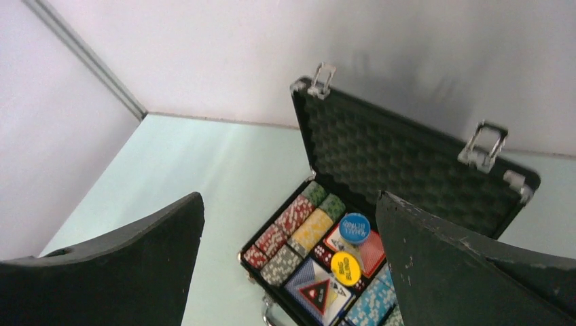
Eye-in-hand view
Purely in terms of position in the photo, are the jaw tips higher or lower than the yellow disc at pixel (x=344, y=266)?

In the photo, the jaw tips appear higher than the yellow disc at pixel (x=344, y=266).

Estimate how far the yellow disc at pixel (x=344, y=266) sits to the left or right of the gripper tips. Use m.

0.082 meters to the right, approximately.

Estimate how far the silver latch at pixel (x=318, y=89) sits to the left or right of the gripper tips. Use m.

0.037 meters to the right, approximately.

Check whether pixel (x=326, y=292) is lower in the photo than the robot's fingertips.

Yes.

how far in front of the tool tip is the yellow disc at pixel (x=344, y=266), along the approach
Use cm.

7.7 centimeters along the approach axis.

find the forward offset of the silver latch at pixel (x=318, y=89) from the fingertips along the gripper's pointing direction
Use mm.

235 millimeters along the approach axis.

